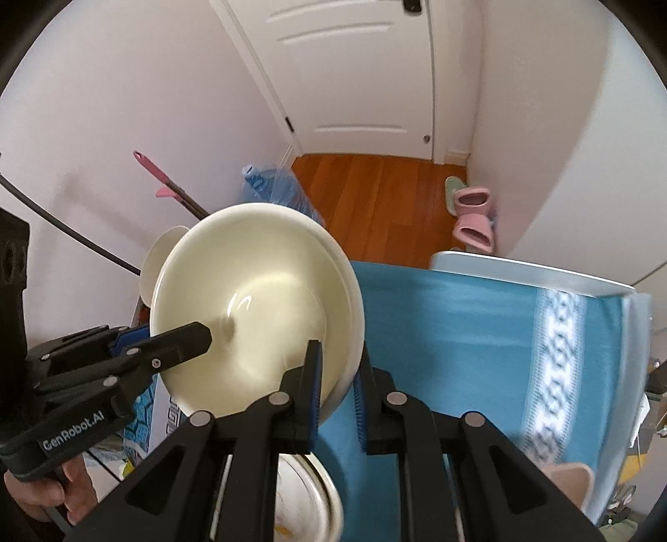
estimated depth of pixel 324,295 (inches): 6
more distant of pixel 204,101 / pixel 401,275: pixel 204,101
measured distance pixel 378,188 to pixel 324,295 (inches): 46
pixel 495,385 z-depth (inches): 7
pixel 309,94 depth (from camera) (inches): 39
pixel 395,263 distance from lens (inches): 41
